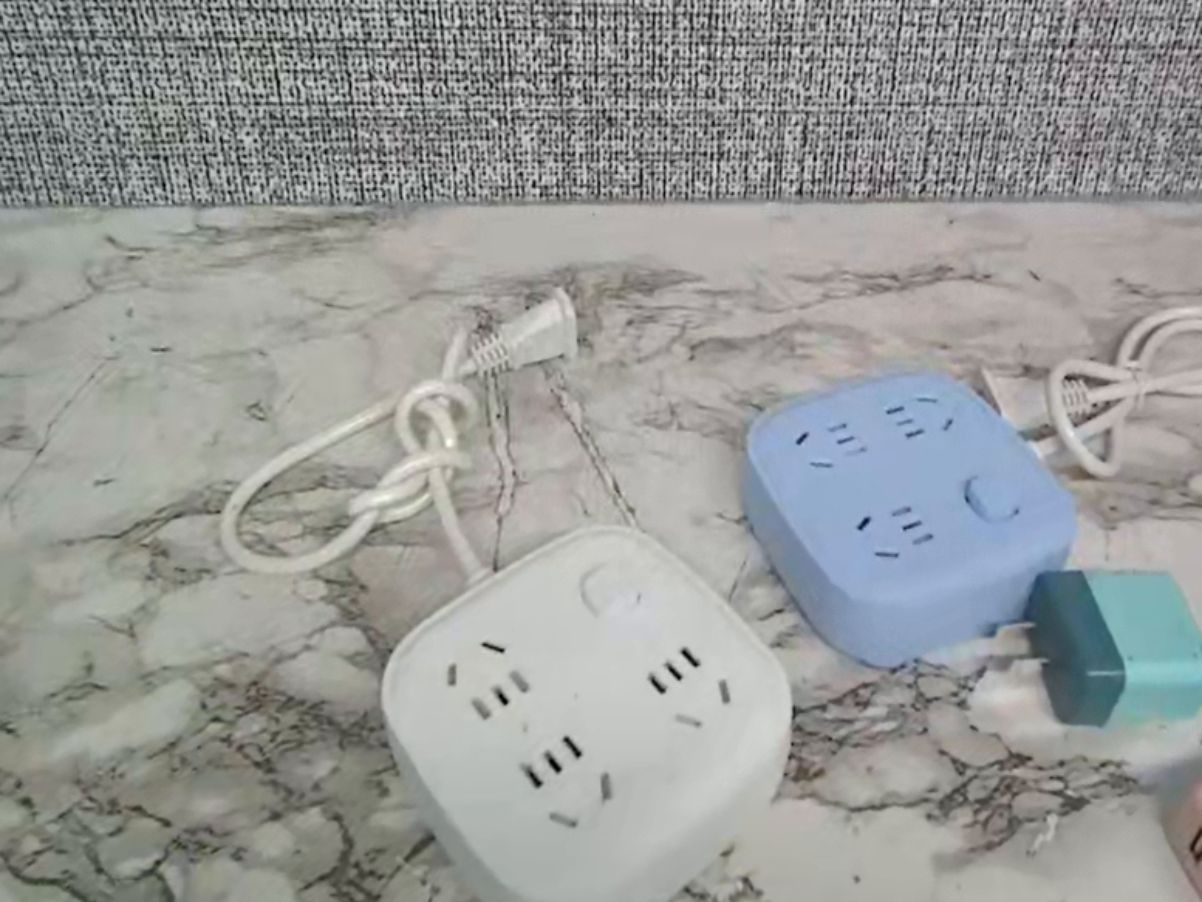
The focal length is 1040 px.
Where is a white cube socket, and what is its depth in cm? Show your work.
Position in the image: (587, 760)
Endpoints: (441, 845), (735, 611)
Apparent span = sqrt((735 - 441)^2 + (845 - 611)^2) = 376 px
True span ≈ 10.1 cm
Depth = focal length * true span / apparent span = 1040 * 10.1 / 376 = 27.9 cm
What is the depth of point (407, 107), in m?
0.548
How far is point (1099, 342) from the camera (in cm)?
47.4
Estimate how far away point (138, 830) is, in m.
0.288
